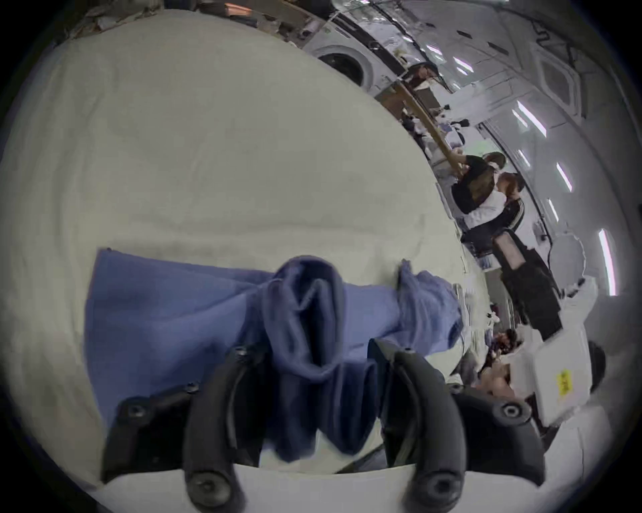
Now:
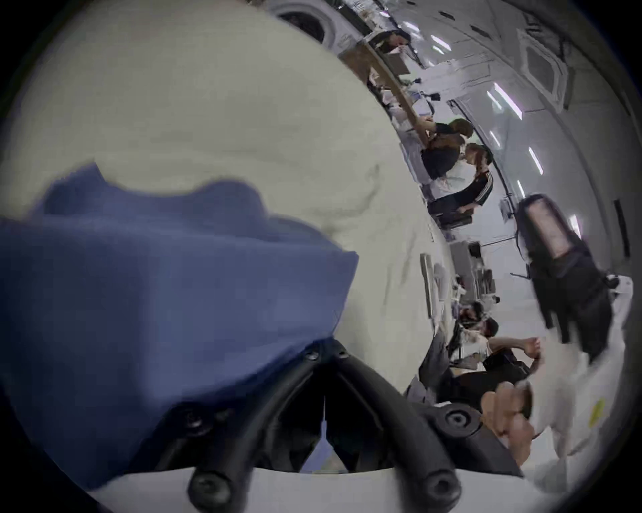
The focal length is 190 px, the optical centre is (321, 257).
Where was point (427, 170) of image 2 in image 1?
[460, 203]
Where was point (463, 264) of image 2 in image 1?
[498, 291]
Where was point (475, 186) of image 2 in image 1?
[507, 214]
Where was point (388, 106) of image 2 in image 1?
[421, 136]
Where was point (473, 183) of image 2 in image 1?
[505, 211]
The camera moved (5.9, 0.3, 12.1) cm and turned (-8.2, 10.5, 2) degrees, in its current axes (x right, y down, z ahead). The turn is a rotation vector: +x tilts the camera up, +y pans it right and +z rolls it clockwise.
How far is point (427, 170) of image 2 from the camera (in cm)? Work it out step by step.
Same point in image 1: (460, 203)
Lens distortion: too large to triangulate
Depth: about 123.7 cm
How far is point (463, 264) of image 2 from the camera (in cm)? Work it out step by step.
Same point in image 1: (498, 291)
Lens distortion: too large to triangulate
Depth: about 277.8 cm
